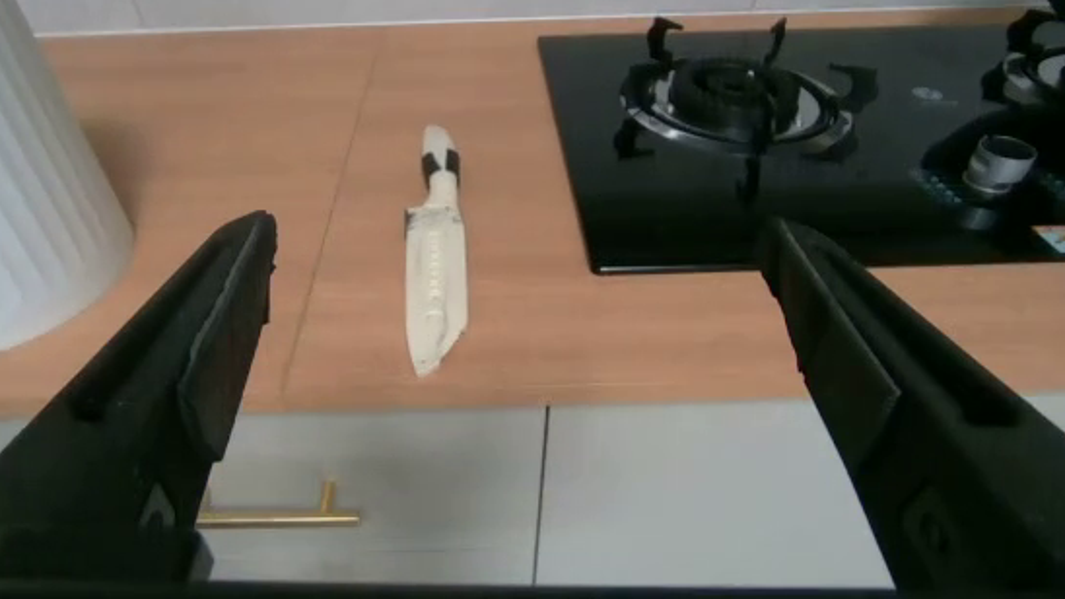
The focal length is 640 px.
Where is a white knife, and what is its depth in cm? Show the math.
Pixel: (434, 222)
Edges: (407, 250), (465, 250)
Size in pixels = 465 - 407 = 58 px
Real size ≈ 4.1 cm
Distance = focal length * real size / size in pixels = 640 * 4.1 / 58 = 45.2 cm
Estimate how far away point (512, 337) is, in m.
0.39
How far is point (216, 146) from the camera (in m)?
0.56
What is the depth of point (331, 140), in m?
0.57
